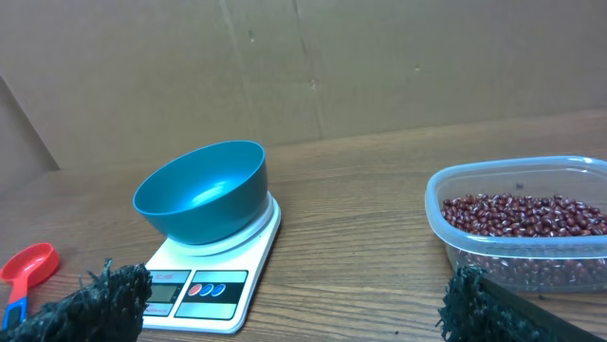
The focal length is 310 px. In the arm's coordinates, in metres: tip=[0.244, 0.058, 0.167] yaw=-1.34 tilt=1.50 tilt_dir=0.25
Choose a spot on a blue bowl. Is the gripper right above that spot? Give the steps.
Blue bowl: pixel (203, 213)
Spot straight below the gripper: below the image
Error right in the image: about -0.127 m
Error up in the image: about 0.193 m
Image right, in the arm's axes = (cos(yaw), sin(yaw)) = (cos(-1.34), sin(-1.34)) = (0.229, -0.973)
Image up, in the arm's axes = (-sin(yaw), cos(yaw)) = (0.973, 0.229)
Move = error right * image right + error up * image up = -0.127 * (0.229, -0.973) + 0.193 * (0.973, 0.229) = (0.159, 0.168) m
Goal = tip + move = (0.244, 0.058) + (0.159, 0.168) = (0.403, 0.226) m
Distance to move = sqrt(0.159^2 + 0.168^2) = 0.231 m
Lined up (within 0.02 m)? 0.231 >= 0.02, so no
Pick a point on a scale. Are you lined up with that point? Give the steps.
Scale: pixel (205, 275)
Spot straight below the gripper: below the image
Error right in the image: about -0.148 m
Error up in the image: about 0.176 m
Image right, in the arm's axes = (cos(yaw), sin(yaw)) = (cos(-1.34), sin(-1.34)) = (0.229, -0.973)
Image up, in the arm's axes = (-sin(yaw), cos(yaw)) = (0.973, 0.229)
Move = error right * image right + error up * image up = -0.148 * (0.229, -0.973) + 0.176 * (0.973, 0.229) = (0.137, 0.184) m
Goal = tip + move = (0.244, 0.058) + (0.137, 0.184) = (0.381, 0.242) m
Distance to move = sqrt(0.137^2 + 0.184^2) = 0.229 m
Lined up (within 0.02 m)? 0.229 >= 0.02, so no
